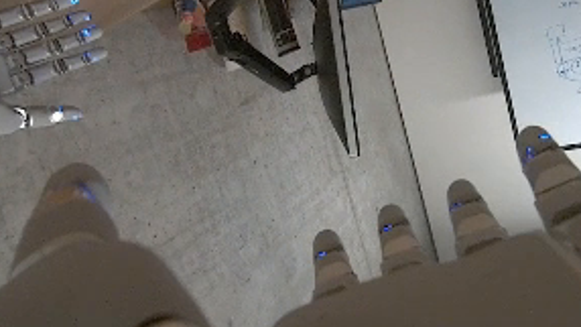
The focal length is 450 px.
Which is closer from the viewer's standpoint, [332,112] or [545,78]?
[332,112]

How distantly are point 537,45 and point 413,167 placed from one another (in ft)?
3.207

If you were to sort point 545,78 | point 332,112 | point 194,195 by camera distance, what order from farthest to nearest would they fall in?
point 545,78
point 194,195
point 332,112

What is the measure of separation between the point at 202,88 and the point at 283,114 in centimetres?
39.8

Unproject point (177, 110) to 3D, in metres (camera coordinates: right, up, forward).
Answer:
(-0.332, 0.146, 1.353)

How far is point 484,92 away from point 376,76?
0.564 metres

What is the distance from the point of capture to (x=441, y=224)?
264.6 cm

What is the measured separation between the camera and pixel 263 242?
1.564 meters

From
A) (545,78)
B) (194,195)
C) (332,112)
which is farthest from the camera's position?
(545,78)

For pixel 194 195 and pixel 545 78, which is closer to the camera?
pixel 194 195

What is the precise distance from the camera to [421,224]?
2.617 m

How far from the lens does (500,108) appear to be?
2264mm

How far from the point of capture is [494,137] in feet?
7.631

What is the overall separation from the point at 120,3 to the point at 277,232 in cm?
95.4

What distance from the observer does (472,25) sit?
2.236m

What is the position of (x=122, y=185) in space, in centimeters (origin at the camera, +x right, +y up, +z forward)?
(-42.9, -5.2, 118.2)

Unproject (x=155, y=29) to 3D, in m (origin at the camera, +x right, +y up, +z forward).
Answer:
(-0.392, 0.362, 1.329)

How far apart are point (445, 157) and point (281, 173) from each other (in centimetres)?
123.6

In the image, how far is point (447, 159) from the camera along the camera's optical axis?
2509mm

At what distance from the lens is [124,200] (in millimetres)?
1181

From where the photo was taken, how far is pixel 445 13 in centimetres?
229.4

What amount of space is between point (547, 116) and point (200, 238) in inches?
60.93
